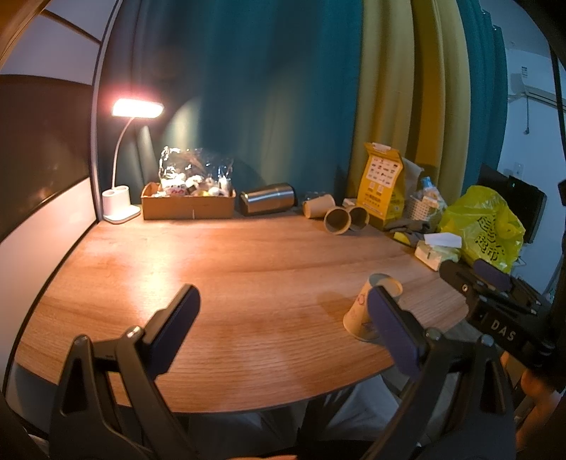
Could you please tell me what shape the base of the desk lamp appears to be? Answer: The base of the lamp looks like a squarish block with rounded corners.
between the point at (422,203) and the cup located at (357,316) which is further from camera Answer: the point at (422,203)
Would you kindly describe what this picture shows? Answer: The picture shows a wooden tabletop with a lit lamp, a brown box of small items, several cup-like objects and some bags on it, with blue and yellow curtains behind and dark gripper parts in the foreground.
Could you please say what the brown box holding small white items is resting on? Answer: The brown box is resting on the wooden table.
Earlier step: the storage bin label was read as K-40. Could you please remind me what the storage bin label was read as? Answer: It was read as K-40.
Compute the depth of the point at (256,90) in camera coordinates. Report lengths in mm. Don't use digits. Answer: five hundred forty millimetres
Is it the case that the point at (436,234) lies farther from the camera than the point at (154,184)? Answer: no
